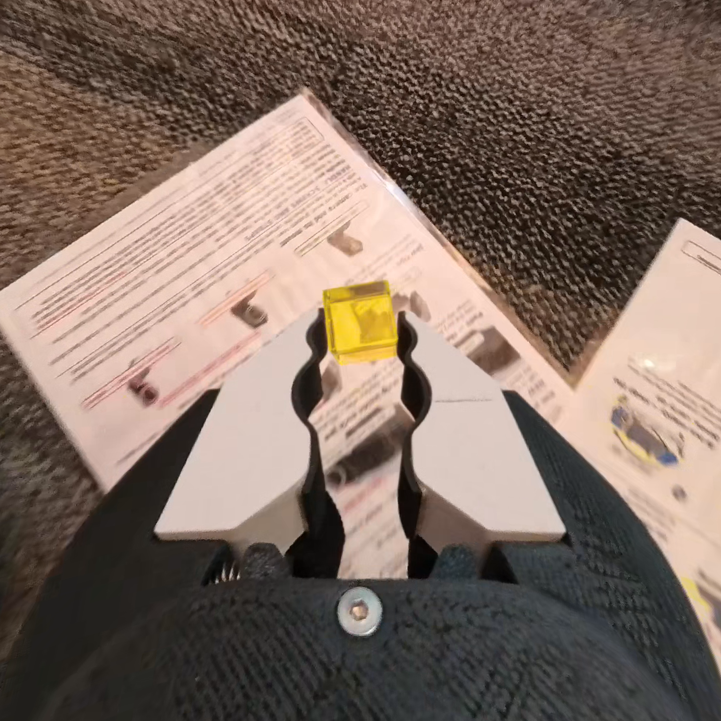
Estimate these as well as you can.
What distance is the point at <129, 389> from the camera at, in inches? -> 10.2 inches
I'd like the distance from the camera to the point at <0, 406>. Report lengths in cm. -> 25.8 centimeters
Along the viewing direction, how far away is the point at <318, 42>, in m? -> 0.308 meters
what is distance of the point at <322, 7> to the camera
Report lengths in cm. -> 31.3 centimeters
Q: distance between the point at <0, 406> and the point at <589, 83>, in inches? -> 19.7 inches
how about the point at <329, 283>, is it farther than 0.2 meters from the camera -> yes
